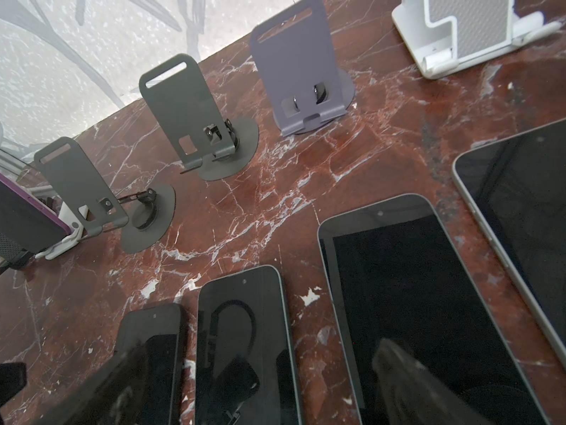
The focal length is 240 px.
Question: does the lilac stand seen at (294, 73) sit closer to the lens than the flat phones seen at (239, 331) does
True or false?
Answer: False.

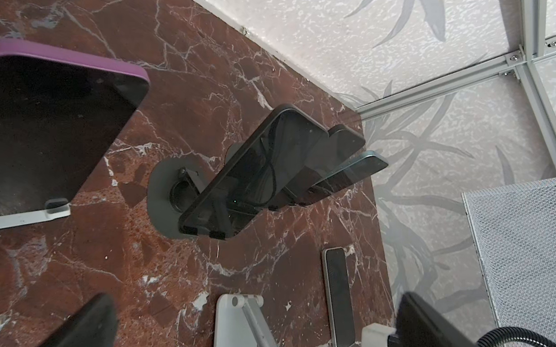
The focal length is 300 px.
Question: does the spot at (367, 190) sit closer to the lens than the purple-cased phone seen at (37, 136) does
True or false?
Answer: False.

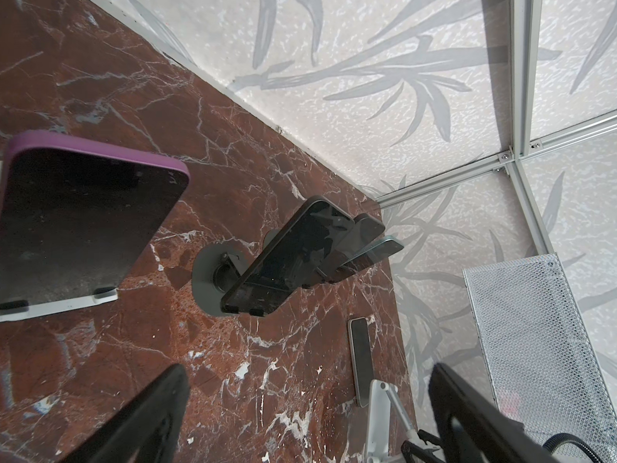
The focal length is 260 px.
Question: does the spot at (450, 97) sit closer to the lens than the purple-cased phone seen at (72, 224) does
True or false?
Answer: False.

